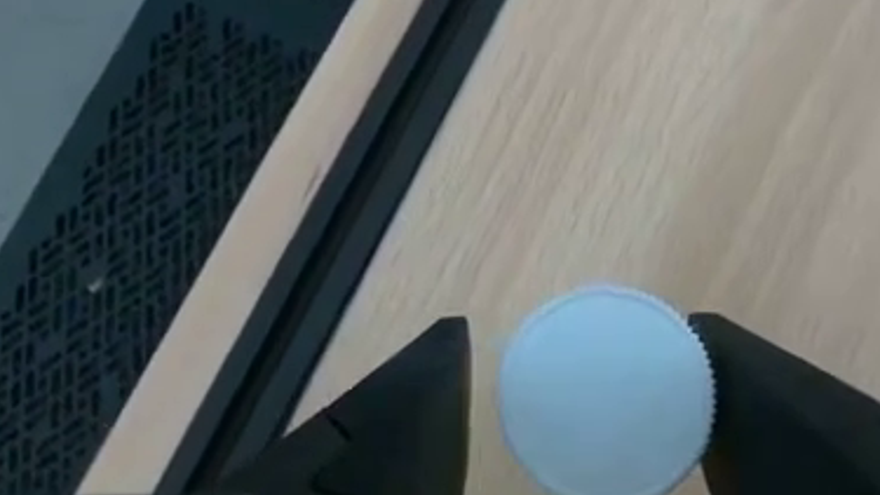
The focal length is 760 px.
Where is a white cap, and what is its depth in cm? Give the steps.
Pixel: (606, 376)
Edges: (498, 397), (712, 397)
Apparent size = 712 - 498 = 214 px
Real size: about 2.4 cm
Depth = focal length * real size / apparent size = 760 * 2.4 / 214 = 8.5 cm
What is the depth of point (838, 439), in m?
0.068
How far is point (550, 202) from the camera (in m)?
0.158
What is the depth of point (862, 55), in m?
0.160
